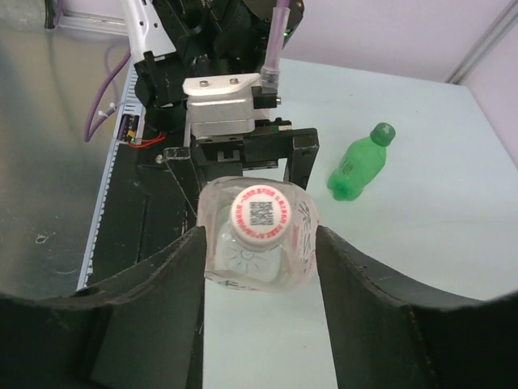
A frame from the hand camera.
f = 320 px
In a mirror-image copy of this picture, where would the white cap at pixel (261, 210) be relative to the green cap at pixel (382, 135): right or left? right
Of right or left, which half of the picture lacks the green bottle at pixel (364, 160)? left
Coming at the green bottle at pixel (364, 160) from the side opposite the white cap at pixel (261, 210): is that the right or left in the camera image? right
If two balls were rolled at equal speed straight from the camera, one to the green cap at pixel (382, 135) and one to the white cap at pixel (261, 210), which object would be hit later, the white cap at pixel (261, 210) or the green cap at pixel (382, 135)? the green cap
If a marble started at the green cap at pixel (382, 135) and rolled straight toward the right edge of the photo, would it cross the photo's centre line? no
With y growing downward, would a filter keeping objects whose y is greater than the y of the green cap at pixel (382, 135) keep the white cap at pixel (261, 210)? yes
